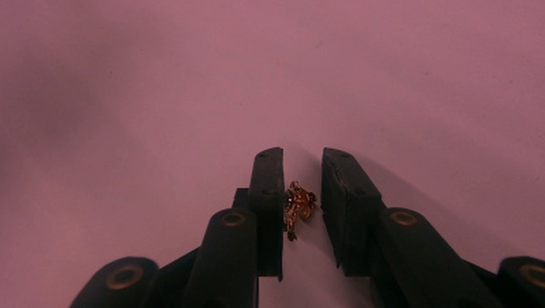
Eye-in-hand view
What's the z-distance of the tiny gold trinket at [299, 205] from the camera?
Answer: roughly 10.7 centimeters
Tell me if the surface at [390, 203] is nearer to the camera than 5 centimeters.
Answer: no
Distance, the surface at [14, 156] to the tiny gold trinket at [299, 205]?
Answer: roughly 17.4 centimeters
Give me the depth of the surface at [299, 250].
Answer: roughly 10.6 centimeters
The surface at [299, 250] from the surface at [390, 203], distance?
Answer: roughly 3.6 centimeters
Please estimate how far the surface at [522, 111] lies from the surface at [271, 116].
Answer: roughly 9.0 centimeters
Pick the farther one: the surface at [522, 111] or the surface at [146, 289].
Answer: the surface at [522, 111]
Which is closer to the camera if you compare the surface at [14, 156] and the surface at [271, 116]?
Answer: the surface at [271, 116]
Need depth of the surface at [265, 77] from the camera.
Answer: roughly 13.6 centimeters
